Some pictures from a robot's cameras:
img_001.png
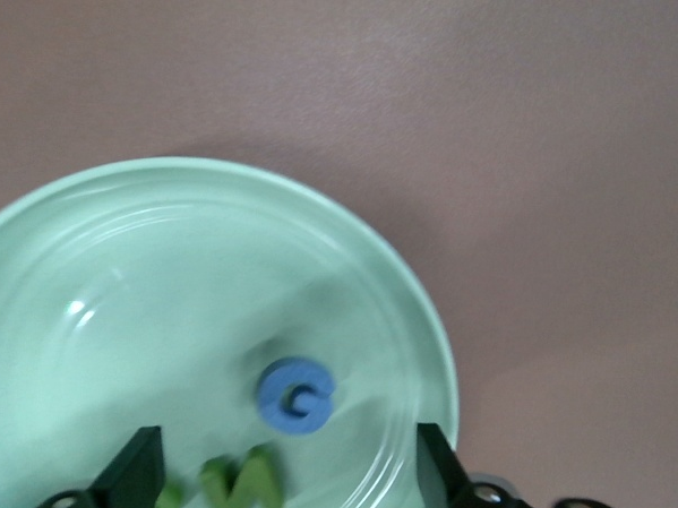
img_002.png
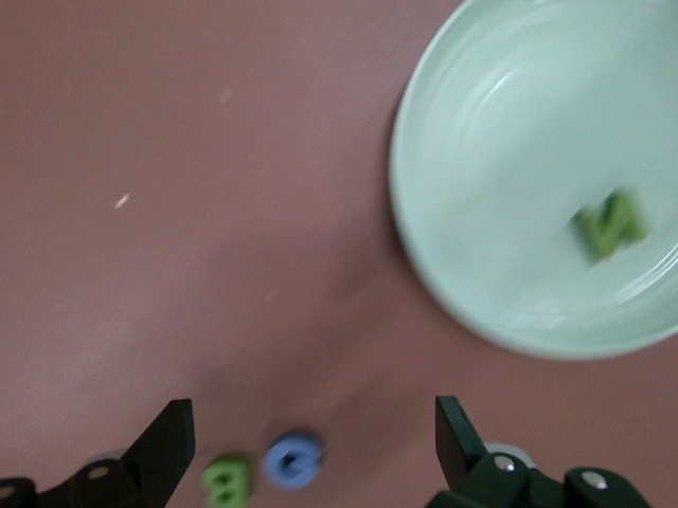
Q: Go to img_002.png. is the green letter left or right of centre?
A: right
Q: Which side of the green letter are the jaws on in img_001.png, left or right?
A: right
